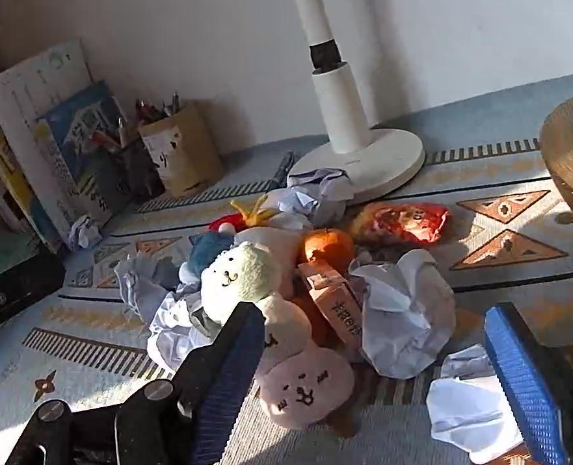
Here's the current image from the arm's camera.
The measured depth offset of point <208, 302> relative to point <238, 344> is 13.6cm.
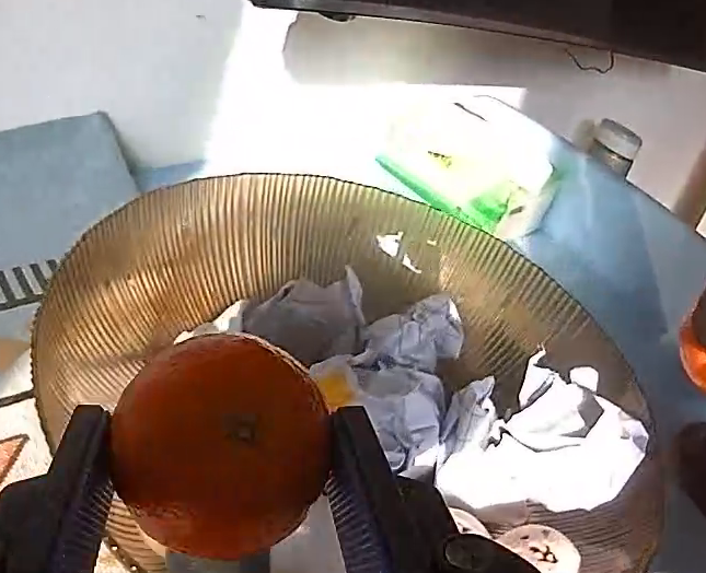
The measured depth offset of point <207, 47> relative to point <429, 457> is 16.5cm.
